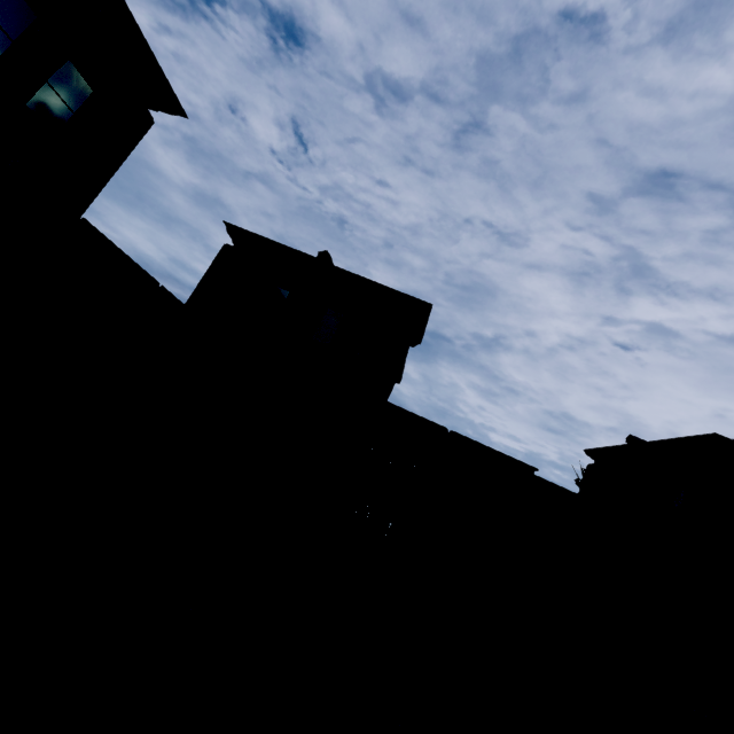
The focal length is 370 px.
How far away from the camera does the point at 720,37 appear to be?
222ft

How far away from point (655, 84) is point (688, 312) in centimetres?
4593

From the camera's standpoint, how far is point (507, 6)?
7531 centimetres

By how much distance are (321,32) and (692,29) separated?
72.1 meters

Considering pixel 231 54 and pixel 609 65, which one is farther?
pixel 231 54

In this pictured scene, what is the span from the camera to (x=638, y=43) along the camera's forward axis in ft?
236

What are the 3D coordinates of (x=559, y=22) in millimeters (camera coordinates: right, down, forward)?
(38898, -69784, 74312)

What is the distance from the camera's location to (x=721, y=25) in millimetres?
67188

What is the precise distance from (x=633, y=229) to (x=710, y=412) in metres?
40.8

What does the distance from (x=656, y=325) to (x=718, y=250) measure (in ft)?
57.5

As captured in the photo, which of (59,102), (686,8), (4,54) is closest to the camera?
(4,54)

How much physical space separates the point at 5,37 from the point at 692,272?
10179 centimetres

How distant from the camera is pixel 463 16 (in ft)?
252

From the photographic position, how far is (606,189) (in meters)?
79.7

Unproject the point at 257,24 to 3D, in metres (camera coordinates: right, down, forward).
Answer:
(-23.33, -72.93, 78.19)

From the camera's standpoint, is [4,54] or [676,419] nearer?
[4,54]

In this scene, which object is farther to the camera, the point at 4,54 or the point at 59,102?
the point at 59,102

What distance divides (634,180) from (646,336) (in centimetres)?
3317

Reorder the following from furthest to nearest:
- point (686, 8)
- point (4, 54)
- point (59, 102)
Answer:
point (686, 8)
point (59, 102)
point (4, 54)

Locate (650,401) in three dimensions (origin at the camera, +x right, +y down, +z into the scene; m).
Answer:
(60.42, 7.45, 78.12)

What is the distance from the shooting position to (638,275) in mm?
79500

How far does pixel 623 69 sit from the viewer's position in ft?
242

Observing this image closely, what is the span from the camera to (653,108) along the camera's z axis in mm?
74000
